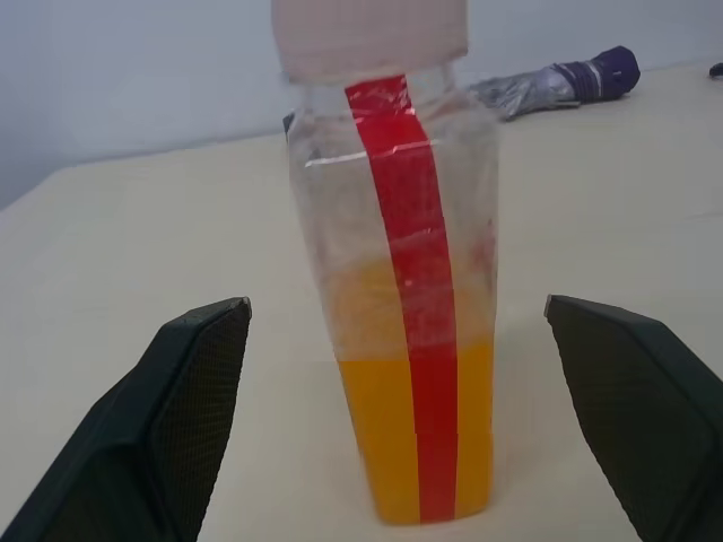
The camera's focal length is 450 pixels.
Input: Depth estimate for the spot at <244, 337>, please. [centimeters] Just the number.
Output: 10.1
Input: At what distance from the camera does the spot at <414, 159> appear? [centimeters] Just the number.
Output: 9.1
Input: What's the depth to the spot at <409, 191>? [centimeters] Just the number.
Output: 9.4
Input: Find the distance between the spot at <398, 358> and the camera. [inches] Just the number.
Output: 4.4
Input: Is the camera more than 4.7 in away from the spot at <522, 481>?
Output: yes
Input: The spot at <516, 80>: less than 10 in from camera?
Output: no
